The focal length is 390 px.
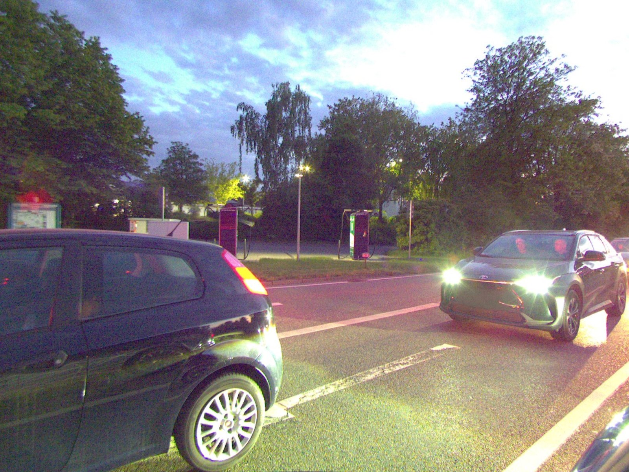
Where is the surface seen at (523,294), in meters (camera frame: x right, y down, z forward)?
(2.94, 0.79, 5.55)

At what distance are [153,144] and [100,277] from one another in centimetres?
2248

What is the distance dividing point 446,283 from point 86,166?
795 inches

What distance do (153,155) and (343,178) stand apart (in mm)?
21210

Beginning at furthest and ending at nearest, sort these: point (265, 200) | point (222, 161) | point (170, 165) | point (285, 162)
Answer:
point (222, 161) → point (170, 165) → point (265, 200) → point (285, 162)

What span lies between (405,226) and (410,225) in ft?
5.52

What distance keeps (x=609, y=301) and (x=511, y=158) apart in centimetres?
2891

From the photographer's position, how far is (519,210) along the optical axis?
29199 millimetres

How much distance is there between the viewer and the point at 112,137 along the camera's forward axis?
64.6 feet

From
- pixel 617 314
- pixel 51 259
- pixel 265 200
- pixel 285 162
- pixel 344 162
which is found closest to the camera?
pixel 51 259

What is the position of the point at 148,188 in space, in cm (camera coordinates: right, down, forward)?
(-1484, -405, 3447)

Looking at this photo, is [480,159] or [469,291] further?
[480,159]

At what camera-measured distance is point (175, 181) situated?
44.0 metres

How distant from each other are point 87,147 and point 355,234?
567 inches

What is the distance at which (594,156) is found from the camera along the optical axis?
37.1 m

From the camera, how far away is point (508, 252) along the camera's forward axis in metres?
7.96

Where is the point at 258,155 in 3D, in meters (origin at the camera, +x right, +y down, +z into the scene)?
(-5.12, -7.11, 35.73)

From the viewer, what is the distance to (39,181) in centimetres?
1975

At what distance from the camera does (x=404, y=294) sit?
963cm

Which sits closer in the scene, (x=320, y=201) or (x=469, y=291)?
(x=469, y=291)

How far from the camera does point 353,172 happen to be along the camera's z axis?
36378mm

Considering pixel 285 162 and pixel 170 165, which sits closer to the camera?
pixel 285 162

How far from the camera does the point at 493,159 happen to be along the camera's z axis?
3283cm
